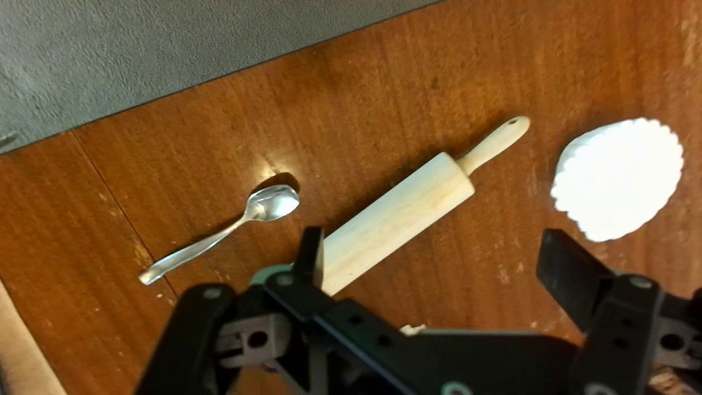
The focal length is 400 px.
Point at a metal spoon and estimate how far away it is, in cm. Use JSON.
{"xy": [271, 203], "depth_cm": 44.2}
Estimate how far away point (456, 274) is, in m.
0.502
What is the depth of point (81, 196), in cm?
42.5
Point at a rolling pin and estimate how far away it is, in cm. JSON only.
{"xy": [435, 190], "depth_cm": 39.4}
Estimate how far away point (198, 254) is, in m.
0.463
